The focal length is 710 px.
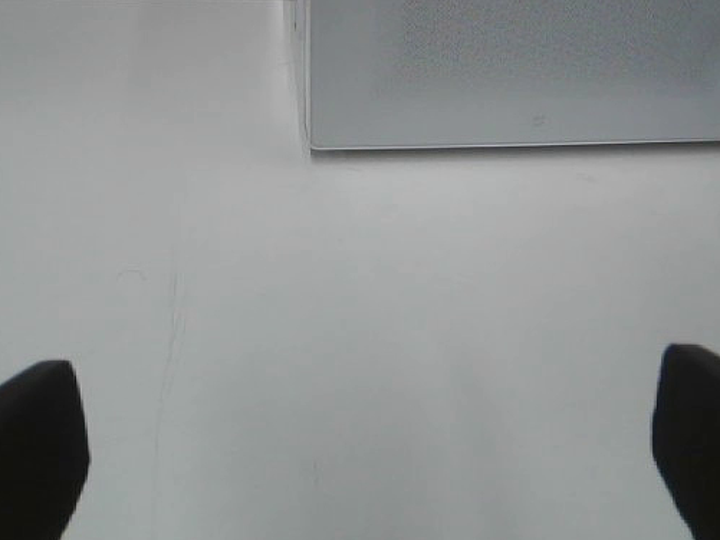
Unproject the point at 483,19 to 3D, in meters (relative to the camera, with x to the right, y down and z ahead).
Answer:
(0.081, -0.165, 0.458)

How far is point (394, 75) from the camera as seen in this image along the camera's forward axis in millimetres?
485

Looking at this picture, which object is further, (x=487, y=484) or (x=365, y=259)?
(x=365, y=259)

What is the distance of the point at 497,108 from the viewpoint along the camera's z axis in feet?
1.700

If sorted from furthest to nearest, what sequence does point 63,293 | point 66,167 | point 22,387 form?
point 66,167 → point 63,293 → point 22,387

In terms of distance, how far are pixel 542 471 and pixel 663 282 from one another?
0.173 meters

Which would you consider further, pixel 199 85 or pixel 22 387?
pixel 199 85

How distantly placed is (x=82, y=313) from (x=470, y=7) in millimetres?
314

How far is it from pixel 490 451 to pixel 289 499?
113 millimetres

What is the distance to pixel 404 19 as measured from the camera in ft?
1.483

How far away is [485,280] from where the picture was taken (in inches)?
18.87

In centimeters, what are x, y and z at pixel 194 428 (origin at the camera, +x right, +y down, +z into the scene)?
(-9.2, 8.8, 40.6)

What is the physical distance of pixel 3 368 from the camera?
0.426 metres

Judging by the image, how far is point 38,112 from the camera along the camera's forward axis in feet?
1.880

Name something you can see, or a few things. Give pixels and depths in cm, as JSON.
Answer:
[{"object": "microwave", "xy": [554, 32], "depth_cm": 47.2}]

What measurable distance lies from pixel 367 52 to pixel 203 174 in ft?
0.518

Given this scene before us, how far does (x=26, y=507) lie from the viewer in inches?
4.15

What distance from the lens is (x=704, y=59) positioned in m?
0.505
